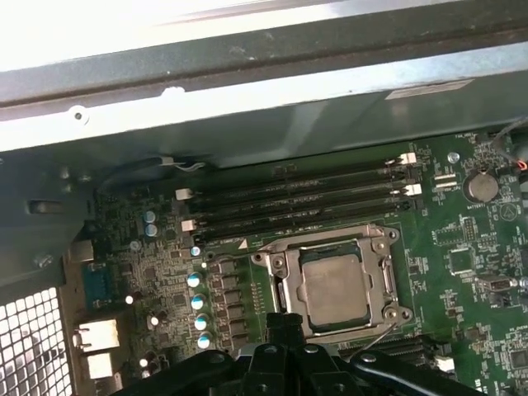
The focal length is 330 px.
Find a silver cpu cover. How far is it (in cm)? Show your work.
Location: (343, 294)
Endpoints: (274, 296), (392, 276)
Size in pixels = sqrt((392 - 274)**2 + (296 - 276)**2) = 120 px
Real size ~ 8.0 cm
Distance from the camera = focal length * real size / size in pixels = 330 * 8.0 / 120 = 22.0 cm
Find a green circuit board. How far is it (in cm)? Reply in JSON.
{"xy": [459, 239], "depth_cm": 22.7}
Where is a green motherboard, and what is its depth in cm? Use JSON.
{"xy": [180, 242], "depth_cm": 22.4}
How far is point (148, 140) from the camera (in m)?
0.142
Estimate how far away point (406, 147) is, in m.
0.227
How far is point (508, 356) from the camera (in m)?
0.225
